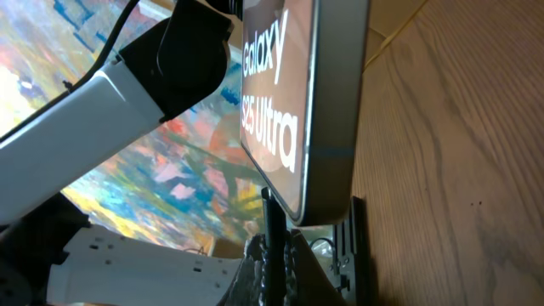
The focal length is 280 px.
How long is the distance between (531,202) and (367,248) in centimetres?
21.4

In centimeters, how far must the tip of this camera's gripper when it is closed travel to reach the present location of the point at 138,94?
15.3

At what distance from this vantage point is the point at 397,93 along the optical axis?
1.662 ft

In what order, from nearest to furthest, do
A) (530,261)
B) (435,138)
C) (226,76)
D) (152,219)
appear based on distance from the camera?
(530,261), (435,138), (226,76), (152,219)

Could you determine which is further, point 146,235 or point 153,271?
point 146,235

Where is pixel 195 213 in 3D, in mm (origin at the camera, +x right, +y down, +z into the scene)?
(-367, 307, 1359)

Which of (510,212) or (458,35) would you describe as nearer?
(510,212)

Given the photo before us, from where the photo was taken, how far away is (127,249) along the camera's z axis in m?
0.279

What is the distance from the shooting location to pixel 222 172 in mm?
1094

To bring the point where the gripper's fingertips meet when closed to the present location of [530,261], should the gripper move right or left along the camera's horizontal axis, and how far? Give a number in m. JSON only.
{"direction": "right", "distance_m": 0.220}

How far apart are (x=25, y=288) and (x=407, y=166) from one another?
0.455m

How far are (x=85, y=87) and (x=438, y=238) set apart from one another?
1.229 feet

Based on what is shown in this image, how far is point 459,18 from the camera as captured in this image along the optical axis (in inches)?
17.09

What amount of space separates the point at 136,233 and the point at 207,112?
3.730 ft

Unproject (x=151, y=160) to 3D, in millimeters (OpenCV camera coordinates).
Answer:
(-478, 35, 1116)

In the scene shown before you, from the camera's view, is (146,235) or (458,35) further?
(146,235)

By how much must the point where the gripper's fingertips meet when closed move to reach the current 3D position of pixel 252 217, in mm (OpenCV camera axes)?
(-81, 271, 1193)

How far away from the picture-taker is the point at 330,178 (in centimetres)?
4.3

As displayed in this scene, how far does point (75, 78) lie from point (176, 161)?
1.426 feet

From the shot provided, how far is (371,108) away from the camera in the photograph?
573 millimetres

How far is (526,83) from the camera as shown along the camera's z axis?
0.294 meters

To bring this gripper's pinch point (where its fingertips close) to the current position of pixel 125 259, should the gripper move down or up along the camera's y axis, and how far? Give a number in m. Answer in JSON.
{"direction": "down", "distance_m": 0.072}

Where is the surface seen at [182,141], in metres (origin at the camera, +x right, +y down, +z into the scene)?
(-0.318, -0.036, 1.006)

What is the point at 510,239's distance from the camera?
24.9 cm

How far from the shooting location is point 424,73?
0.458 metres

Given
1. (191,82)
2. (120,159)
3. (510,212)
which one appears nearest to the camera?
(191,82)

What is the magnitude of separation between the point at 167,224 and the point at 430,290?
1415mm
